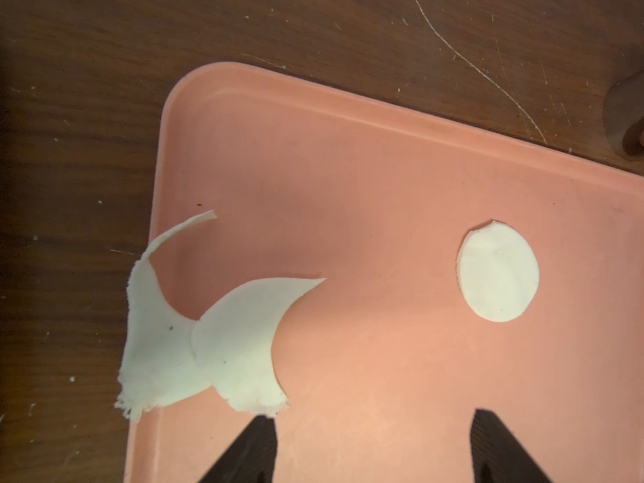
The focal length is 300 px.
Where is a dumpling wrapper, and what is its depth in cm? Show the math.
Position in the image: (499, 274)
Edge pixels: (476, 229), (518, 316)
Span in pixels = √((518 - 476)² + (316 - 229)²) = 97 px
True span ≈ 6.9 cm
Depth = focal length · true span / span in pixels = 300 · 6.9 / 97 = 21.3 cm
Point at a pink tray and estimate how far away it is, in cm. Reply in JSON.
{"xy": [393, 159], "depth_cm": 19.1}
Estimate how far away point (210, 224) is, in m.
0.158
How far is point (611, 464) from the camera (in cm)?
24.5
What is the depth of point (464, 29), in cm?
21.2
